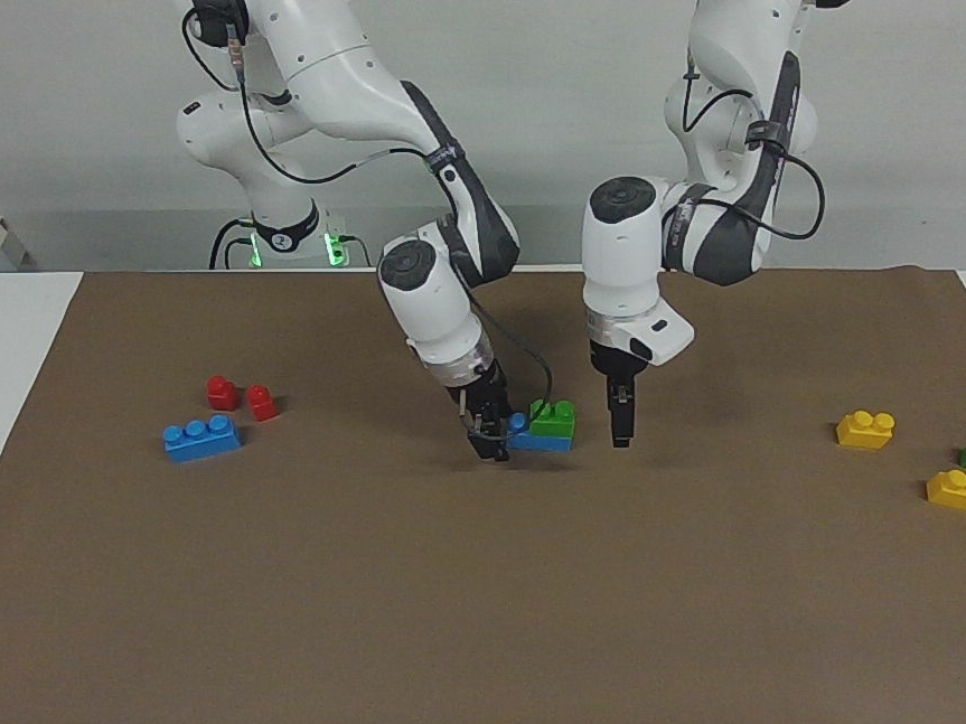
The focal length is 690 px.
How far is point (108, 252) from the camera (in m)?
1.968
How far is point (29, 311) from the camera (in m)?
1.160
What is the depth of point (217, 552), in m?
0.922
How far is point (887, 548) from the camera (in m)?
0.941
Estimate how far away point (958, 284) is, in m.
1.238
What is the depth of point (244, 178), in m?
1.179
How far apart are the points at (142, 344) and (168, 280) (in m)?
0.144
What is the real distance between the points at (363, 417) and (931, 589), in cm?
82.5
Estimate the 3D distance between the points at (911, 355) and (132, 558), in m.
1.232
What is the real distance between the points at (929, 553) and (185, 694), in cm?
98.0
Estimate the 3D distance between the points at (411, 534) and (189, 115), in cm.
72.4
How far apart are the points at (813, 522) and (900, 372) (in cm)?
34.6
